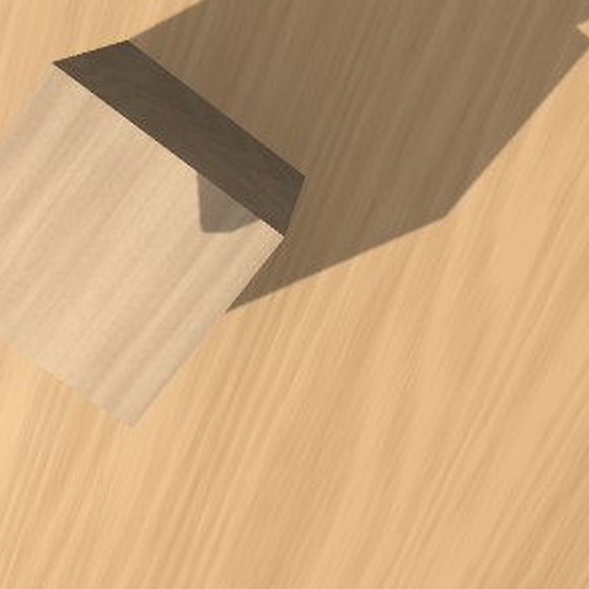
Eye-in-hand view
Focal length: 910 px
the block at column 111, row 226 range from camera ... 127 mm
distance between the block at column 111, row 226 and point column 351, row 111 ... 51 mm
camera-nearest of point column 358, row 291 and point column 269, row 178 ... Point column 269, row 178
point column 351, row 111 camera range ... 156 mm
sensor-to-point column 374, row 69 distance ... 153 mm
